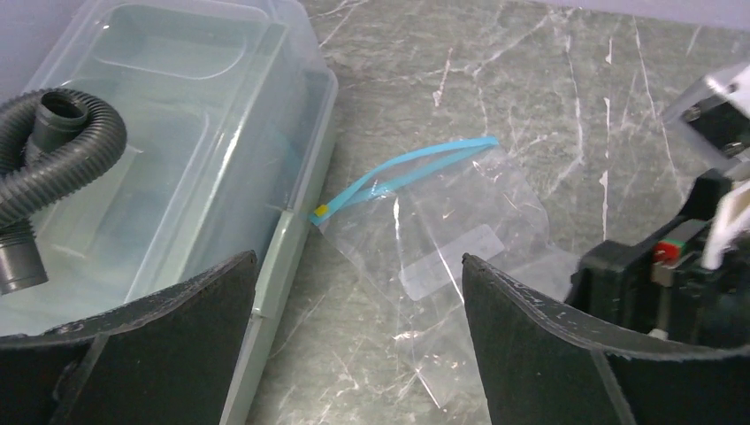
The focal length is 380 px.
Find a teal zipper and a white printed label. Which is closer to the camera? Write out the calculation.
Teal zipper: at (470, 146), depth ≈ 48.2 cm
White printed label: at (433, 272), depth ≈ 43.8 cm
Comparison: 43.8 < 48.2
Closer to the camera: white printed label
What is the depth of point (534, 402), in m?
0.082
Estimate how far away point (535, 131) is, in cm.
49.8
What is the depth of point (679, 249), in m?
0.151
